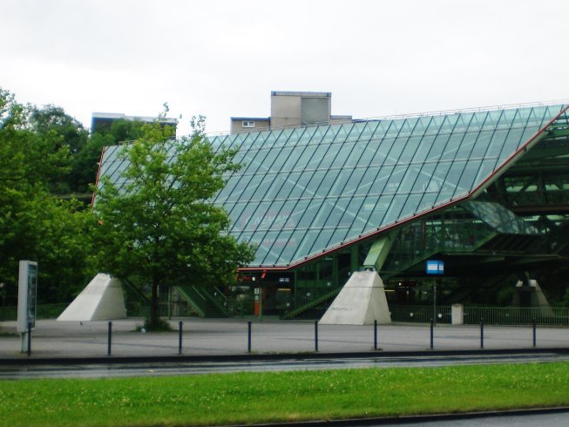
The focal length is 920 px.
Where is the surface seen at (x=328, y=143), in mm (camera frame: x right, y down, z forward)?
(3028, -4774, 62240)

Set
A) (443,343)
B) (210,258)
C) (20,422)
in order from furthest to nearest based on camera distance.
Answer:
(210,258)
(443,343)
(20,422)

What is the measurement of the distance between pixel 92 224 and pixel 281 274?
17.2m

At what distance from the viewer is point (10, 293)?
65.2 meters

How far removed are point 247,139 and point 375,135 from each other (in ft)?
36.6

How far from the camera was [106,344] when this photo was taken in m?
29.2

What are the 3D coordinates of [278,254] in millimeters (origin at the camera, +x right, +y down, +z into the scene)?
(-337, 2333, 51744)

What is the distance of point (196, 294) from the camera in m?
57.0

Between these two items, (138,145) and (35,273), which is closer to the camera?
(35,273)

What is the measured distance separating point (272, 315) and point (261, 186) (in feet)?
31.1

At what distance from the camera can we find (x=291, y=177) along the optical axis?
195 ft

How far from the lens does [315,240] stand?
169 ft

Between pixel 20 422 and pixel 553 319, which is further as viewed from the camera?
pixel 553 319

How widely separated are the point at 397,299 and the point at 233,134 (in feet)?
60.5

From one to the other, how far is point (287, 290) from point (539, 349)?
91.7 ft

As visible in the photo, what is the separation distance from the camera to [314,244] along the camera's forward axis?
168ft

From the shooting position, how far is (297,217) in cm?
5462

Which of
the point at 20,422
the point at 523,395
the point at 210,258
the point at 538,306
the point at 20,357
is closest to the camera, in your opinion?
the point at 20,422

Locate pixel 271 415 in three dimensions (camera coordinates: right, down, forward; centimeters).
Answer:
(-18, 275, 1251)

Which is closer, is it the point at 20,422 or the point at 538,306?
the point at 20,422

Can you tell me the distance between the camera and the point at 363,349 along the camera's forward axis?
86.6 feet

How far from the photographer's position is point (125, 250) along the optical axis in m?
38.9

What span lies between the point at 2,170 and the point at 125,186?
785 cm
